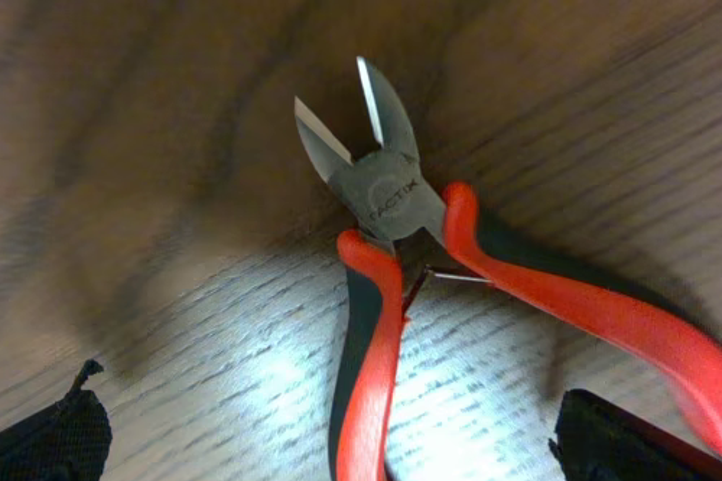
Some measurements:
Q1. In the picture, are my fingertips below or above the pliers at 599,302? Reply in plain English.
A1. The fingertips appear below the pliers at 599,302 in the picture.

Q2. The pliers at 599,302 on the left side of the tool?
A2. Nope.

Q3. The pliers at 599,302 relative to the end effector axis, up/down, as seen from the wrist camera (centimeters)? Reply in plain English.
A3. Nudge it 3.1 cm up.

